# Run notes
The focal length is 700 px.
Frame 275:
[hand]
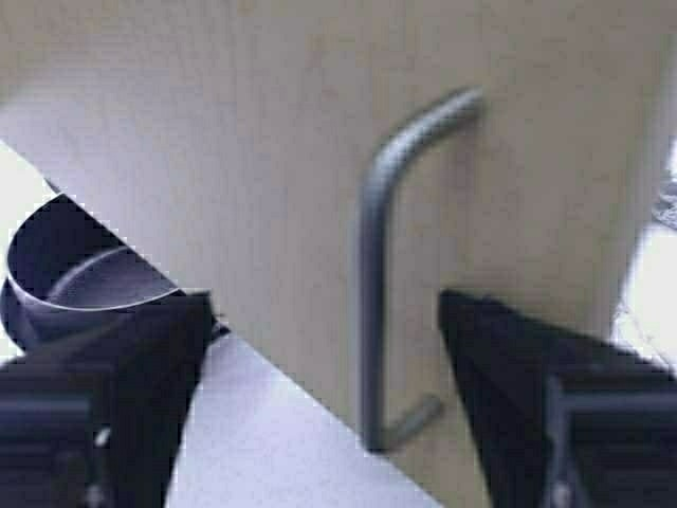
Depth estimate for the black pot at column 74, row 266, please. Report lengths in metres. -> About 0.745 m
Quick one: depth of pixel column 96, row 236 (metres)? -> About 0.762 m
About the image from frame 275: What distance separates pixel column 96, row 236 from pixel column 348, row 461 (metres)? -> About 0.370 m
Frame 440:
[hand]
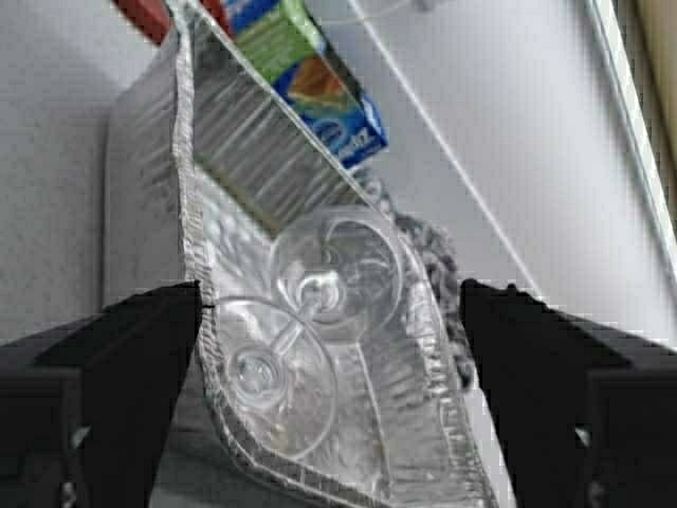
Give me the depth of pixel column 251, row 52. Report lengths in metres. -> About 0.557 m
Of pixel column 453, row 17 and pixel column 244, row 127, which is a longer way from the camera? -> Pixel column 453, row 17
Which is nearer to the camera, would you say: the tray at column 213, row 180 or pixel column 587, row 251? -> The tray at column 213, row 180
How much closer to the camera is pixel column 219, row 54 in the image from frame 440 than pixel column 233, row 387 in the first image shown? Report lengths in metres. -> 0.293 m
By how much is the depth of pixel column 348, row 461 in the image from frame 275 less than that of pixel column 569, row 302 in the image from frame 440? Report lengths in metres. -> 0.524 m
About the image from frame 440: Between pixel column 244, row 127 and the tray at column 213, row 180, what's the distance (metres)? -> About 0.058 m
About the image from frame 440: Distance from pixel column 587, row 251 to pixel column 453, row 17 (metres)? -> About 0.500 m
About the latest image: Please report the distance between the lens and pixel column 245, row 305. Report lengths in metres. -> About 0.357 m
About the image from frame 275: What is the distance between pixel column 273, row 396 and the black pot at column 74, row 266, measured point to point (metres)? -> About 0.261 m
